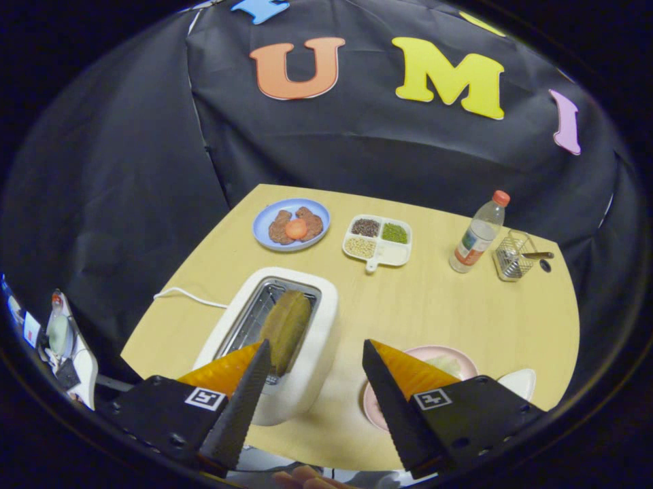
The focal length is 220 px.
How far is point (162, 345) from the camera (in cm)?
31.7
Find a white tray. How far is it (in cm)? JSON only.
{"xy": [390, 252], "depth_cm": 47.9}
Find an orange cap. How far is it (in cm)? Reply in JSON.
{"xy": [501, 197], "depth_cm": 28.4}
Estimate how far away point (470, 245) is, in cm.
38.2
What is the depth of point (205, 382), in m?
0.076
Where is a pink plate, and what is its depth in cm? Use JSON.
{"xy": [426, 352], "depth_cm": 29.9}
